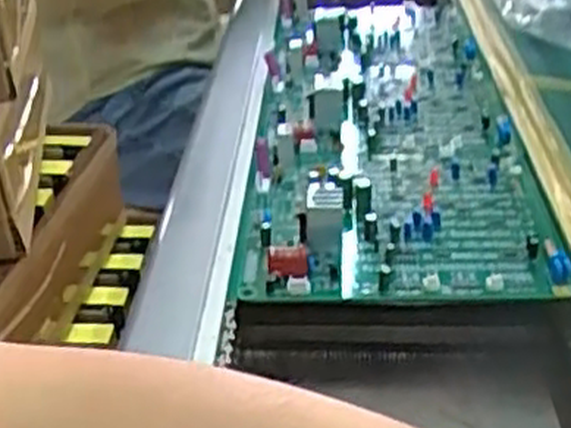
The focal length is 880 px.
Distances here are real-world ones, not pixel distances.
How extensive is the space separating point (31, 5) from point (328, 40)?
31.2 centimetres

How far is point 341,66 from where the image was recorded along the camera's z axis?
83.3cm

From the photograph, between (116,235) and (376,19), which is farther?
(376,19)

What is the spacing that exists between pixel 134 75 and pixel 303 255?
2.368 ft

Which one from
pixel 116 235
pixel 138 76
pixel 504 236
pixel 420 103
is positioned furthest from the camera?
pixel 138 76

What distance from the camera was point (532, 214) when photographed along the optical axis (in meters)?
0.55

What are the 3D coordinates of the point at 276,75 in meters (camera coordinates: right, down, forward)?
(-0.008, -0.122, 0.786)

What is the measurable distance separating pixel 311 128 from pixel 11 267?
0.916 ft

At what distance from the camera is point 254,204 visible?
0.57 meters

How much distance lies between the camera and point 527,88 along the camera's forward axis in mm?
690

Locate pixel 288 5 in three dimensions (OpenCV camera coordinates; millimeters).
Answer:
(3, -220, 939)

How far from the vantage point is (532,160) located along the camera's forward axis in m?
0.60

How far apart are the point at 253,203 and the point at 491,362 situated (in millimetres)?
182

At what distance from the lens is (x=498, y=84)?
73.1 cm

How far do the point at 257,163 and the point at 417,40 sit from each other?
307 mm

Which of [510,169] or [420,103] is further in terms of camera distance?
[420,103]

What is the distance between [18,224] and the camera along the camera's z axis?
40.6 cm

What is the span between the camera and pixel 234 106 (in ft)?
2.27

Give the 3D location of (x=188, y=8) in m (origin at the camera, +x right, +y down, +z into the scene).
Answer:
(-0.135, -0.286, 1.238)

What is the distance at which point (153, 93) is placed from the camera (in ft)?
3.81

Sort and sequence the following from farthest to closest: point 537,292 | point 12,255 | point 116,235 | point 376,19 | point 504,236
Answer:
1. point 376,19
2. point 116,235
3. point 504,236
4. point 537,292
5. point 12,255

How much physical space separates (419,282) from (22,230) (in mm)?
216

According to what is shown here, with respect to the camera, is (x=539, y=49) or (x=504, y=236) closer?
(x=504, y=236)
